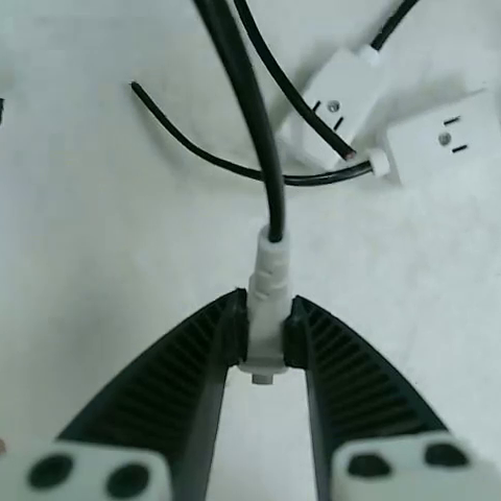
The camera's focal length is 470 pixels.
Any idea how wide the white outlet socket block near (450, 130) is, in inches? Answer in a sentence.
The width of the white outlet socket block near (450, 130) is 1.0 inches.

How long is the white outlet socket block near (450, 130) in reality, in inches? Answer in a sentence.
The longest side of the white outlet socket block near (450, 130) is approximately 1.9 inches.

Which one is less deep in the scene, the white outlet socket block near (450, 130) or the white two-prong plug near (268, 280)? Answer in a sentence.
Comparing how far the white outlet socket block near (450, 130) and the white two-prong plug near (268, 280) are from the camera, the nearer is the white two-prong plug.

From the white outlet socket block near (450, 130), how far is the white table near (84, 229), in inches? Answer in a sentence.
Taking depth into account, the white outlet socket block near (450, 130) and the white table near (84, 229) are 7.0 inches apart.

